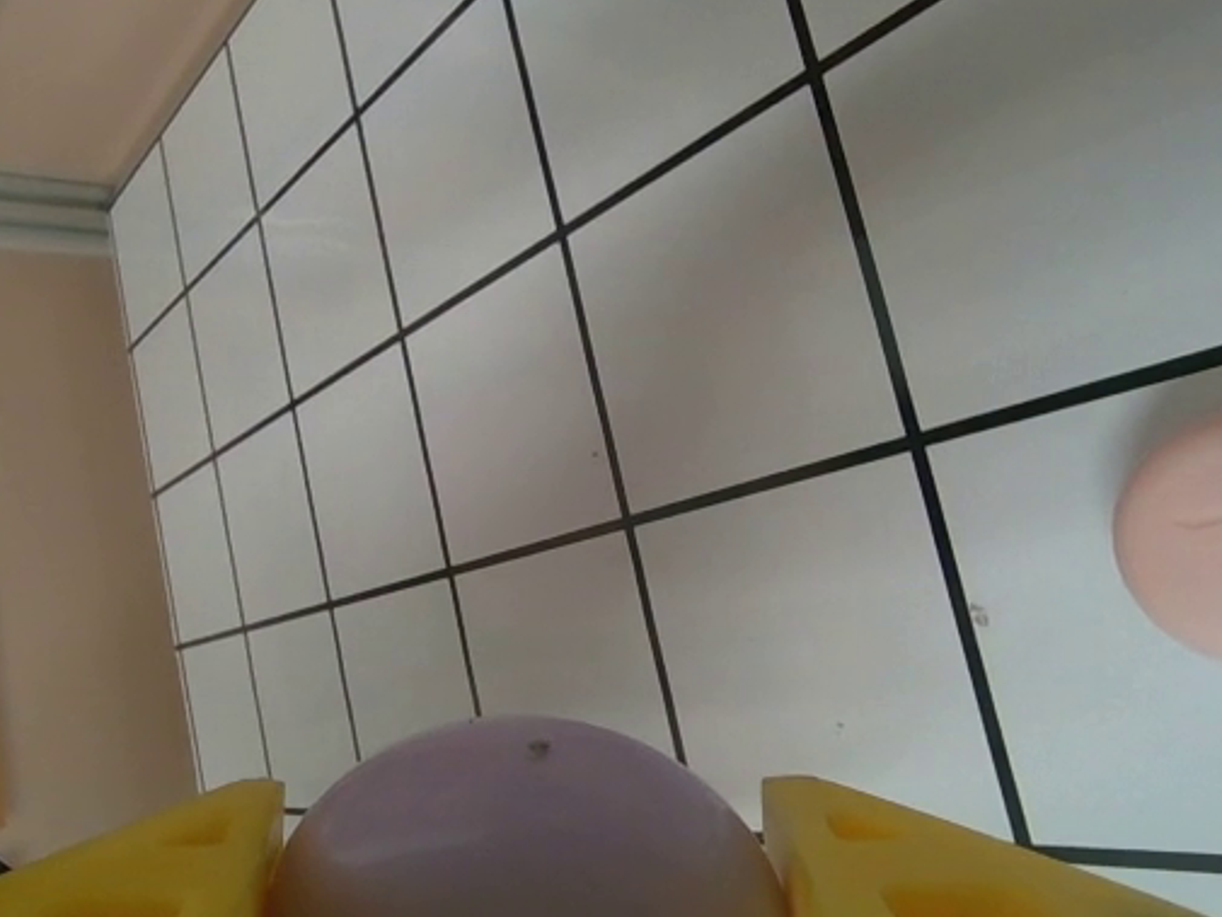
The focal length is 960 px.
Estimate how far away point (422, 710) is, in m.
0.407
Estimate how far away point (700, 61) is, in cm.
27.5
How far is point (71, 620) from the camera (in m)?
0.637
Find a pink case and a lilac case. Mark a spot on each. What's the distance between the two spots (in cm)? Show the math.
Pink case: pixel (1211, 531), depth ≈ 17.5 cm
Lilac case: pixel (533, 910), depth ≈ 7.4 cm
Gap in the image plane ≈ 13.0 cm
Depth gap = 17.5 - 7.4 = 10.1 cm
Distance = √(gap in the image plane² + depth gap²) = √(13.0² + 10.1²) = 16.5 cm
